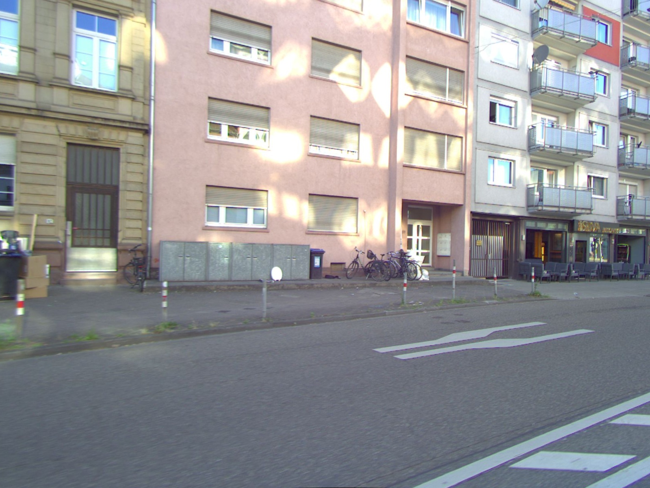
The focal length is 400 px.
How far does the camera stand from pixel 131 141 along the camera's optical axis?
12672 mm

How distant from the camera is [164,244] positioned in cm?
1244

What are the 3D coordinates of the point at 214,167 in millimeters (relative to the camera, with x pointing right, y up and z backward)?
(-3765, 2506, -13906)

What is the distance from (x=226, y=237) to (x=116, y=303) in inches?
207

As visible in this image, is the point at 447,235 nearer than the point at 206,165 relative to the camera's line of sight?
No

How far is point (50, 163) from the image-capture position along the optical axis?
1187 centimetres

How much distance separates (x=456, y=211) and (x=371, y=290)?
25.6 ft

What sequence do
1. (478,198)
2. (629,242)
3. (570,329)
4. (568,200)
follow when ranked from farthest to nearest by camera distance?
(629,242)
(568,200)
(478,198)
(570,329)

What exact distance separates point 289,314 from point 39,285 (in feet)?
20.8

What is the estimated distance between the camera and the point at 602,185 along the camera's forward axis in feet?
73.9

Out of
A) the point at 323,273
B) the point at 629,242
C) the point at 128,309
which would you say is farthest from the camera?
the point at 629,242

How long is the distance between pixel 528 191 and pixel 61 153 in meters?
19.5

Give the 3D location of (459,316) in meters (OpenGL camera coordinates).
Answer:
(3.13, -1.62, -9.19)

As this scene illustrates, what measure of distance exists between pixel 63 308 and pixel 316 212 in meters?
9.02

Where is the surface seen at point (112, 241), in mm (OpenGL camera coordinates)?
(-6630, 66, -12833)

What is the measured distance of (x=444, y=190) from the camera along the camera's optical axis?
17511 mm

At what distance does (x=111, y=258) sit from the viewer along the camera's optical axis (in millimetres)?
12797

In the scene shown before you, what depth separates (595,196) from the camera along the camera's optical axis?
22096 mm

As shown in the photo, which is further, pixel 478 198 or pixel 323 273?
pixel 478 198

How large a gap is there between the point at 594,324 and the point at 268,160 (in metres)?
11.1

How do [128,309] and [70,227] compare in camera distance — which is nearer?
[128,309]

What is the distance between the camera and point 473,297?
11895 millimetres

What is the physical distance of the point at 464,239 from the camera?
17.9m
